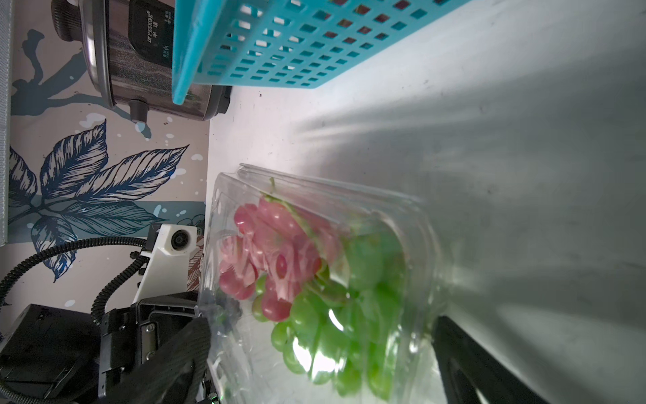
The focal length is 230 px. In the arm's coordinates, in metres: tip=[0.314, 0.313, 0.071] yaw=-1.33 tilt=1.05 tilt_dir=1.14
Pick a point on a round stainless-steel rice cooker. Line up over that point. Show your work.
Round stainless-steel rice cooker: at (104, 66)
Going straight down, the gripper lands at: (403, 303)
Gap right in the image ≈ -0.319 m
Gap up in the image ≈ 0.234 m
Image right, in the arm's axes = (cos(yaw), sin(yaw)) = (cos(-1.33), sin(-1.33)) = (0.238, -0.971)
Image up, in the arm's axes = (-sin(yaw), cos(yaw)) = (0.971, 0.238)
Move = gap right · image right + gap up · image up = -0.319 · (0.238, -0.971) + 0.234 · (0.971, 0.238) = (0.151, 0.365) m
Goal = tip + move = (0.314, 0.313) + (0.151, 0.365) = (0.465, 0.678) m
Length of the move = √(0.151² + 0.365²) = 0.395 m
Lined up before the move (within 0.02 m)? 0.395 ≥ 0.02, so no
